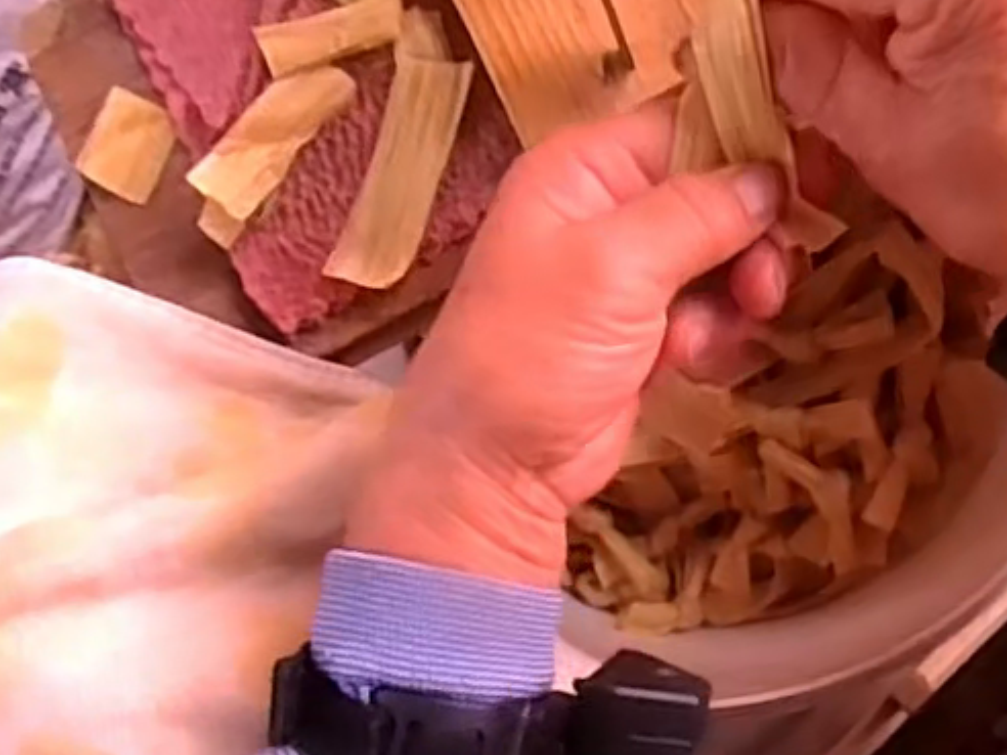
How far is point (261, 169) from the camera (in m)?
0.377
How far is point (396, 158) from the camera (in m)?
0.378
